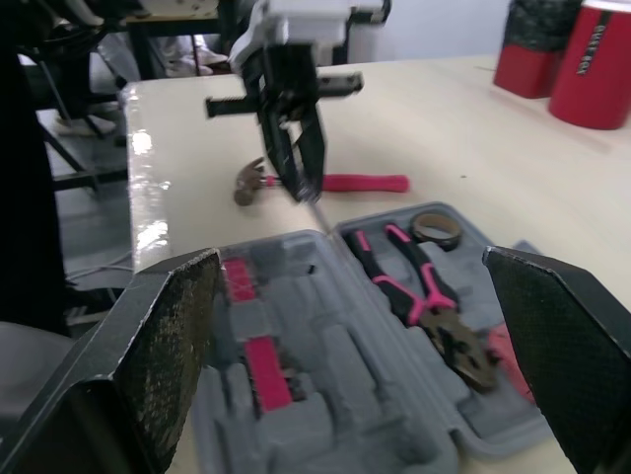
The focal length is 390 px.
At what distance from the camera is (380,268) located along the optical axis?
28.8 cm

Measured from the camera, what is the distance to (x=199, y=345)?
3.26 inches

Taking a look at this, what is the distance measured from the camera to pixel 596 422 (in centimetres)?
6.2

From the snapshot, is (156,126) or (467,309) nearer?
(467,309)

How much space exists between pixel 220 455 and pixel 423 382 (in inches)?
4.42

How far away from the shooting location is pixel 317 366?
0.234 metres

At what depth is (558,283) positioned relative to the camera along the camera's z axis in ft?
0.236

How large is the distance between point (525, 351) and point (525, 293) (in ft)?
0.041

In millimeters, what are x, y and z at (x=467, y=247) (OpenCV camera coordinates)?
(125, 7, 318)

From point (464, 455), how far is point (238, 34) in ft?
0.975

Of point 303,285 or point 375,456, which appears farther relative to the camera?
point 303,285

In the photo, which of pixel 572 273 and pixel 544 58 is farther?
pixel 544 58

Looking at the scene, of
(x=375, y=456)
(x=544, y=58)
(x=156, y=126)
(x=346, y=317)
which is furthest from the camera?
(x=544, y=58)

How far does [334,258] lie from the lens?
28.8 cm

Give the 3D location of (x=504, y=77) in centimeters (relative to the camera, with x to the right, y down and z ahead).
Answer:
(33.3, -28.5, 67.5)

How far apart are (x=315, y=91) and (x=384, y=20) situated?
6.0 centimetres

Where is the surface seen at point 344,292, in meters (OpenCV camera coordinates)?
(0.019, 0.037, 0.265)

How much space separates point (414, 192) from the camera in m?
0.406

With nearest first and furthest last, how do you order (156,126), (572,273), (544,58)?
1. (572,273)
2. (156,126)
3. (544,58)

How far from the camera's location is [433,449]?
18.8 centimetres

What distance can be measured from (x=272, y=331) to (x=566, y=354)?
191 millimetres

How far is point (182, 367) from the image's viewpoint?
0.073 m

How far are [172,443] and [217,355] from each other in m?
0.175
